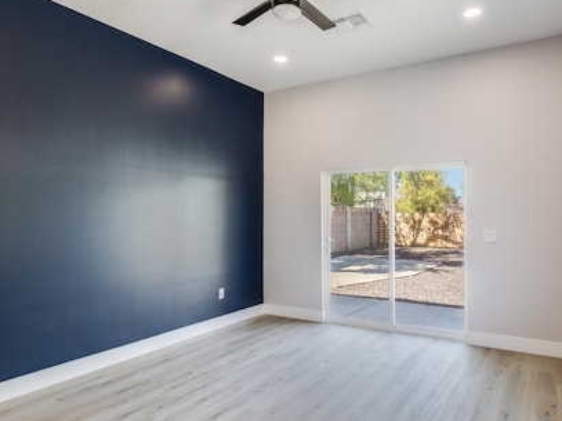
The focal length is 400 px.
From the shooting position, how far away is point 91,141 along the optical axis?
3.81 meters

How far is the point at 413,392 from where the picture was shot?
3.10 m

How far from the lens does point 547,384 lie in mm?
3135

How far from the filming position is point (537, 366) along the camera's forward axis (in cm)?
353

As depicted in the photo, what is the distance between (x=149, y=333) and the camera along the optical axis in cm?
423

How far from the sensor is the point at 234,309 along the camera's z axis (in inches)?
208

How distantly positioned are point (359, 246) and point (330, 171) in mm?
1068

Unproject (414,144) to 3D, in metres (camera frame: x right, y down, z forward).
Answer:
(1.59, -0.78, 4.66)

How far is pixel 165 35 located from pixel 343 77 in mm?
2239

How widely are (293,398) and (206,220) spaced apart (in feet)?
8.16

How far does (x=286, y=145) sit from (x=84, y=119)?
267cm

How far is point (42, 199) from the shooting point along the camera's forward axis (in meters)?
3.43

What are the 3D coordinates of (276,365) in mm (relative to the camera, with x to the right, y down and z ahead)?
(-29, 1450, 3784)

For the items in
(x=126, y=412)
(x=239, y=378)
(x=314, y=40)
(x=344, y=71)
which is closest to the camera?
(x=126, y=412)

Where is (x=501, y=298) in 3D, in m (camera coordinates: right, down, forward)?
(2.32, 0.93, 4.07)

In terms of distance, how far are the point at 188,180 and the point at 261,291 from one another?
6.62ft

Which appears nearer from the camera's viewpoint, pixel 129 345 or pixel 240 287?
pixel 129 345

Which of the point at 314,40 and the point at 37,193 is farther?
the point at 314,40

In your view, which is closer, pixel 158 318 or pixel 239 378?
pixel 239 378

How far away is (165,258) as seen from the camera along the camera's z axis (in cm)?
442

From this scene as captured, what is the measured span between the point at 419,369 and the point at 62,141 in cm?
372

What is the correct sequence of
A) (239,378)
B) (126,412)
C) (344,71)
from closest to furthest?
(126,412) → (239,378) → (344,71)

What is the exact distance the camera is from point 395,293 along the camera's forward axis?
192 inches
